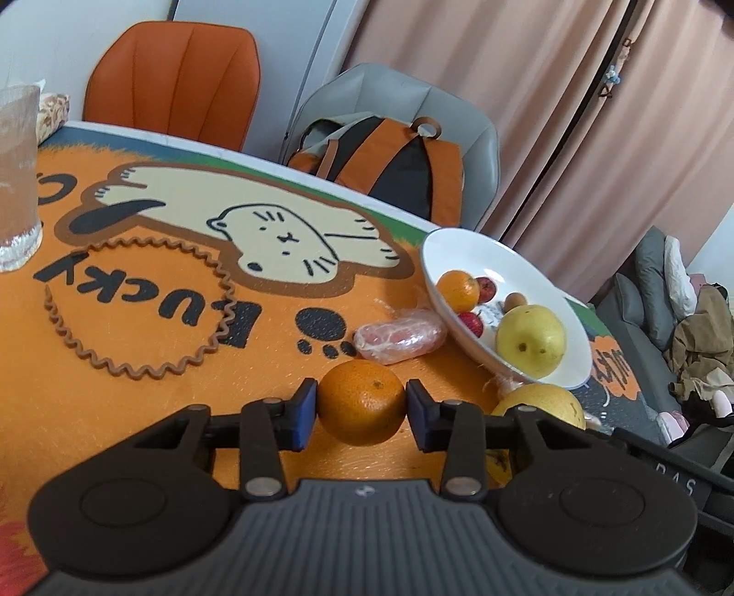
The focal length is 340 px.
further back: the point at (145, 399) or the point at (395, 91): the point at (395, 91)
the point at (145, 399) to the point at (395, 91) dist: 79 centimeters
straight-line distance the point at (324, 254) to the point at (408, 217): 17 centimeters
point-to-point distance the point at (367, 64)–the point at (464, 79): 70 centimeters
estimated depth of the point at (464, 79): 112 centimeters
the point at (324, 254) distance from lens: 30 centimeters
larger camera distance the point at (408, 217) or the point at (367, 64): the point at (367, 64)
